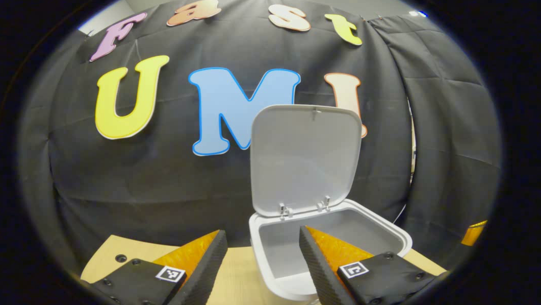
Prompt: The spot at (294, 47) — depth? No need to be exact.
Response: 0.53 meters

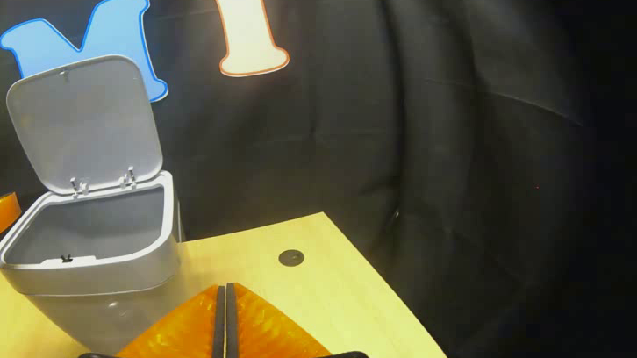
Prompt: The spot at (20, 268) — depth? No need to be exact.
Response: 0.13 meters

